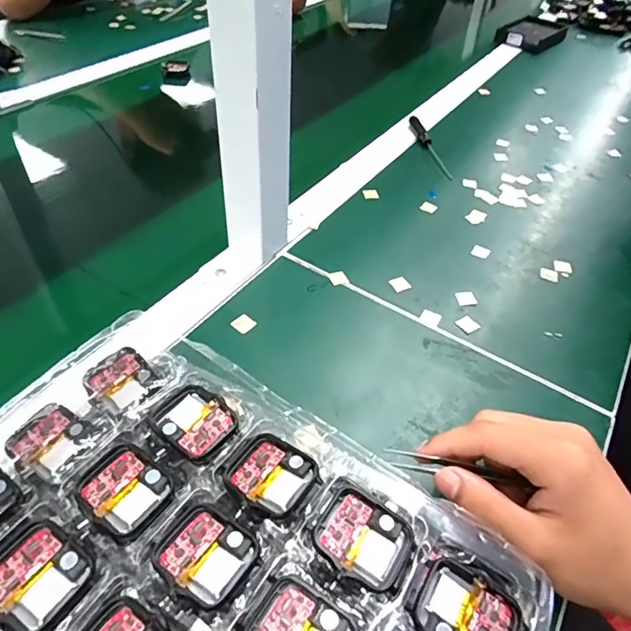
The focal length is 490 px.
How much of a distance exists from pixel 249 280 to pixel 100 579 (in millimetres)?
260

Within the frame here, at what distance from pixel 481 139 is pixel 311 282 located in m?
0.37

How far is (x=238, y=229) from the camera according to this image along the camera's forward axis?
1.390 feet

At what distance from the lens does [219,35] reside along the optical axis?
0.32 m

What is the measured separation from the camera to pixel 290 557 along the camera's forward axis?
0.755 feet

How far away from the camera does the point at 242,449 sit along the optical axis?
267 mm

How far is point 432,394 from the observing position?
35.9cm

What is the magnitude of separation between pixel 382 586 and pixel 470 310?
260 millimetres

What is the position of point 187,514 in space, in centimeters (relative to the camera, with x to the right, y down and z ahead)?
(-6.4, 9.9, 24.2)

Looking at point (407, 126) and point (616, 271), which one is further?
point (407, 126)

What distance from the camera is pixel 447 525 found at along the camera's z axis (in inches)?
9.73

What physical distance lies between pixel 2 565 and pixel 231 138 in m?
0.30

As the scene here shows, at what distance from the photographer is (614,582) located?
0.24 metres

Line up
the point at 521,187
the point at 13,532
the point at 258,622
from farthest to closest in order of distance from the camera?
the point at 521,187, the point at 13,532, the point at 258,622

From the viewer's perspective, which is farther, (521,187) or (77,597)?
(521,187)

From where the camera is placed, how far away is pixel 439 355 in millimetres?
386

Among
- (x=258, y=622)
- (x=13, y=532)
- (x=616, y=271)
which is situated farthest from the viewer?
(x=616, y=271)

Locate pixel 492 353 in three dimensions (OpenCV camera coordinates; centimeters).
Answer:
(14.1, 3.0, 38.9)

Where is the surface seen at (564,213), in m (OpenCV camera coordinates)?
(0.277, -0.113, 0.541)

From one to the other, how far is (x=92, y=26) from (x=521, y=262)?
0.88m

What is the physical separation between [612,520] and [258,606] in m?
0.18

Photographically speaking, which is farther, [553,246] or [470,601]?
[553,246]

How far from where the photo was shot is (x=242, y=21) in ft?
1.00
